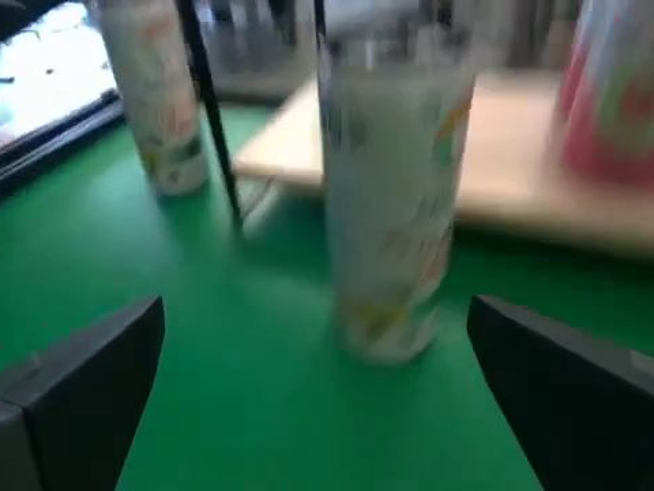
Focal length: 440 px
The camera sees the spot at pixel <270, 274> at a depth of 30.7 centimetres.
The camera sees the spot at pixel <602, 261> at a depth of 29.9 centimetres.
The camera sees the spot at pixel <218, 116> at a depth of 29.2 centimetres.
